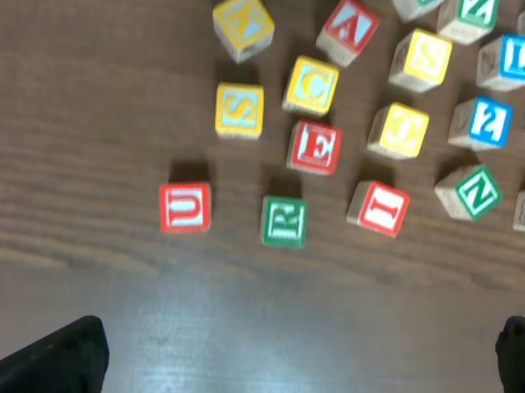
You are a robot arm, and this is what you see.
need to line the fingers up with the yellow-framed cube near (399, 128), which way, left or right? Reply in plain English. The yellow-framed cube near (399, 128) is positioned to the gripper's right.
Which way should the end effector shift to line up with the yellow cube near (239, 97), left or right? Reply in plain English. For alignment with the yellow cube near (239, 97), the direction of travel is left.
Would the hand remain short of the yellow cube near (239, 97) following a 20 inches forward move along its axis? No
Along the direction of approach, how far does the yellow-framed cube near (399, 128) lie ahead of the tips? Reply in plain English. The gripper's remaining advance to be level with the yellow-framed cube near (399, 128) is 7.9 inches.
What's the gripper-frame vertical offset between the gripper's line and the yellow cube near (239, 97)? Reply in plain English. Seen from the wrist camera, the yellow cube near (239, 97) sits off the gripper axis vertically, at 0.6 inches up.
